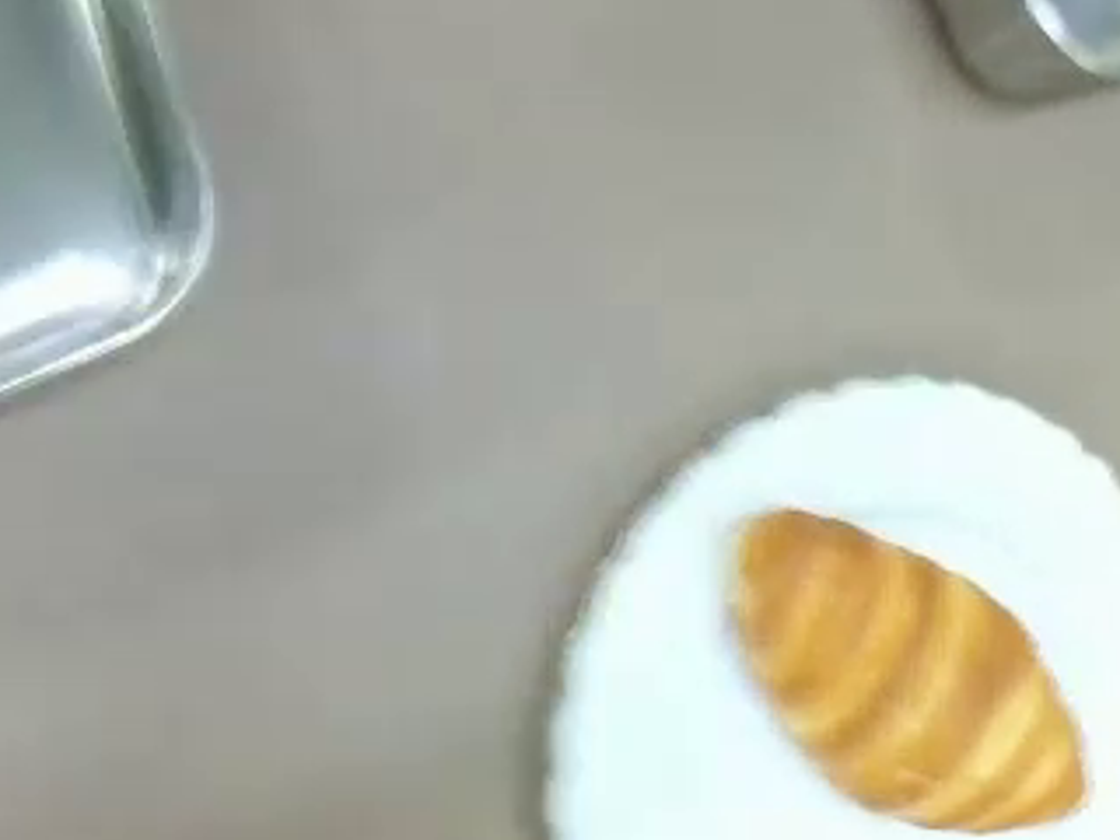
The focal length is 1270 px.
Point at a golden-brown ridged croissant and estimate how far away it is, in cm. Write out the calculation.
Pixel: (908, 680)
Endpoints: (815, 763), (986, 592)
Span in pixels = √((986 − 815)² + (763 − 592)²) = 242 px
True span ≈ 6.7 cm
Depth = focal length × true span ÷ span in pixels = 1270 × 6.7 ÷ 242 = 35.2 cm
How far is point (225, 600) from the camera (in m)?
0.307
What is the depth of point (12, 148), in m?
0.279
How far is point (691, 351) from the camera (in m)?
0.352
